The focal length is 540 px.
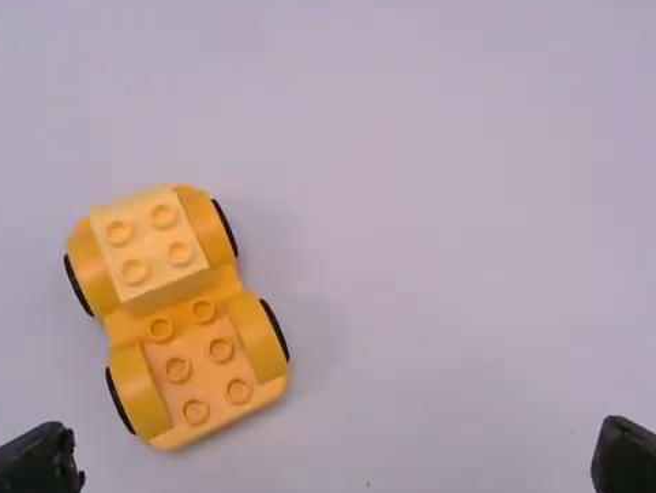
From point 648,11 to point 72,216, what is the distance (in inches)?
13.73

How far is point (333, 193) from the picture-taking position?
247mm

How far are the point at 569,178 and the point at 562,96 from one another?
0.053 m

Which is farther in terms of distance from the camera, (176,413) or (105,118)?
(105,118)

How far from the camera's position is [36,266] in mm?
218

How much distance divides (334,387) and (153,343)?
0.071m

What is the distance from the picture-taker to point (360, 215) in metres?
0.244

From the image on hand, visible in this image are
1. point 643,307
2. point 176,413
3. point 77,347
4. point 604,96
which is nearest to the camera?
point 176,413

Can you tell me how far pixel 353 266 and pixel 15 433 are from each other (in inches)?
5.63

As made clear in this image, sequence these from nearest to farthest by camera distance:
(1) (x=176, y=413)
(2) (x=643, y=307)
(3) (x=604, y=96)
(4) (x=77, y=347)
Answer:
(1) (x=176, y=413) → (4) (x=77, y=347) → (2) (x=643, y=307) → (3) (x=604, y=96)

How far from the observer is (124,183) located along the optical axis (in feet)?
0.781

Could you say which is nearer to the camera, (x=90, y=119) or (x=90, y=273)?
(x=90, y=273)

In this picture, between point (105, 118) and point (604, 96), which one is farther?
point (604, 96)

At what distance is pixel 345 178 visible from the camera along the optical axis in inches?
9.90

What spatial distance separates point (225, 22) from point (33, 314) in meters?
0.175

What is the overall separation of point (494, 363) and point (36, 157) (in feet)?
0.717

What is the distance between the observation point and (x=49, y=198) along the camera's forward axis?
23.1cm

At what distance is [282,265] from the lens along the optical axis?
22.9 centimetres

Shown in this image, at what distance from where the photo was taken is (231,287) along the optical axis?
7.96 inches

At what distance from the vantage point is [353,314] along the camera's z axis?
0.223m

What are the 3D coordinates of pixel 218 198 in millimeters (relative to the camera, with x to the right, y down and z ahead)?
(-49, -21, 240)

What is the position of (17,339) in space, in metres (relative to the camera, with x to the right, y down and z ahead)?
(-0.120, 0.036, 0.205)

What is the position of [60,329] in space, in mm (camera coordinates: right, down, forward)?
(-104, 32, 208)
